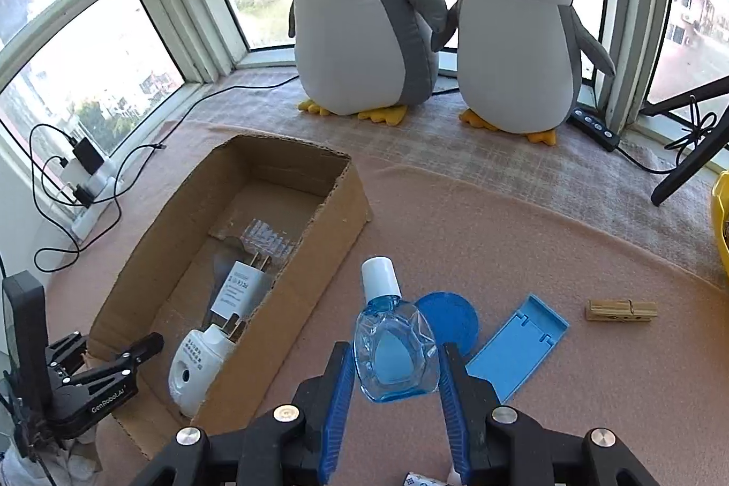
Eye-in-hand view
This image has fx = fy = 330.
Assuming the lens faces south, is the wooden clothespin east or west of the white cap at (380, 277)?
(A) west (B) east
(A) west
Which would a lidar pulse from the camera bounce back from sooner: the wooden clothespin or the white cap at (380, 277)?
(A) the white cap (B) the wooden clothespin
(A) the white cap
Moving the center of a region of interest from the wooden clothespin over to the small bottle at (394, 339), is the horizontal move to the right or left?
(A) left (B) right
(A) left
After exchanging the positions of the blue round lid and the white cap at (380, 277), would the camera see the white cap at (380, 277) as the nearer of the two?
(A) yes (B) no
(B) no
